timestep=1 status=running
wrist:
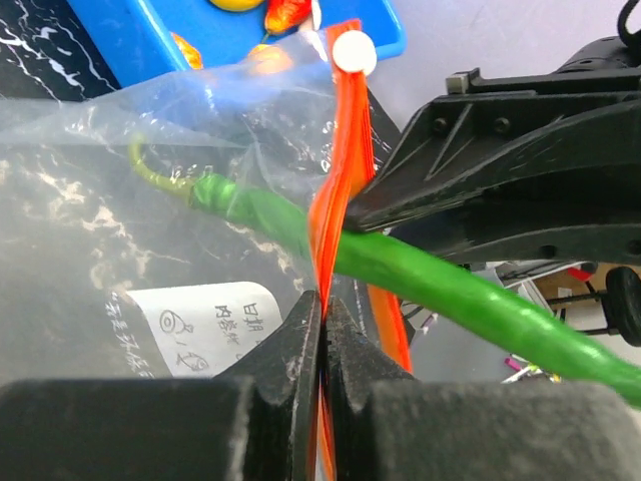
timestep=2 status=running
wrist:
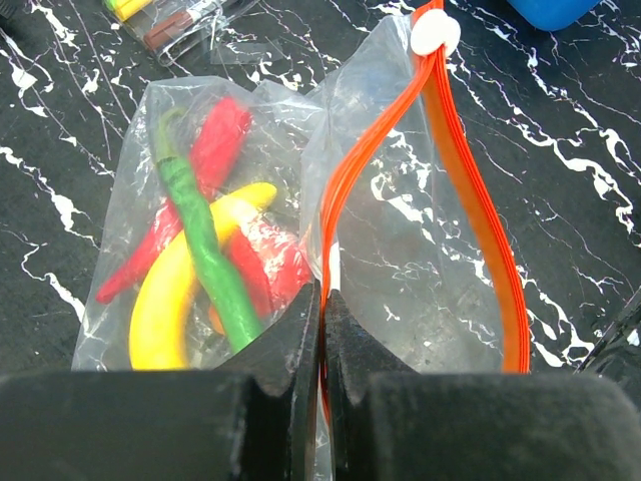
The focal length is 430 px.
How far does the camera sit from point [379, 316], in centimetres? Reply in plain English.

31.5 cm, roughly.

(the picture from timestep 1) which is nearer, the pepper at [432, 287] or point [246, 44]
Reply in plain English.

That would be the pepper at [432, 287].

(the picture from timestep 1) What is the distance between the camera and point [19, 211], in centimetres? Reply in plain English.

The camera is 33.7 cm from point [19, 211].

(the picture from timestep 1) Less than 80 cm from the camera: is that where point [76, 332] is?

yes

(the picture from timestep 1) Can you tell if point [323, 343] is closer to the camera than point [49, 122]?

yes

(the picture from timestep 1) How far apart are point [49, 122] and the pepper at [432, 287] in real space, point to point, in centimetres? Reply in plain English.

roughly 35.7 cm

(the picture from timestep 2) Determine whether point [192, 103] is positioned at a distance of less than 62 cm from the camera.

yes

